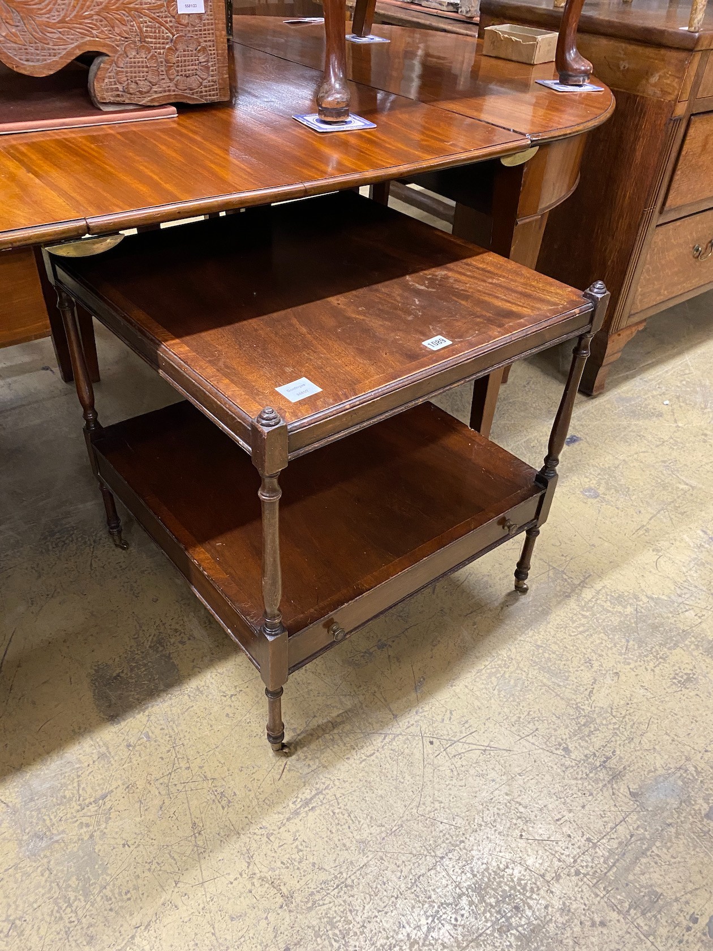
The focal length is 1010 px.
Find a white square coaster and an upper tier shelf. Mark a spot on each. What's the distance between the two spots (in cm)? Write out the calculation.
White square coaster: pixel (335, 125), depth ≈ 145.2 cm
Upper tier shelf: pixel (317, 310), depth ≈ 138.2 cm
Offset across the image ≈ 27.6 cm
Depth offset = 145.2 - 138.2 = 7.0 cm
Distance = √(offset across the image² + depth offset²) = √(27.6² + 7.0²) = 28.5 cm
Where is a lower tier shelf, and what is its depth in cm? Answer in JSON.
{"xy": [326, 513], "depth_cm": 153.3}
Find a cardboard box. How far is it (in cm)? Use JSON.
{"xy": [519, 43], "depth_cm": 192.1}
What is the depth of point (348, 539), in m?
1.485
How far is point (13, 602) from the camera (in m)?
1.667
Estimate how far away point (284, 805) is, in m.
1.412
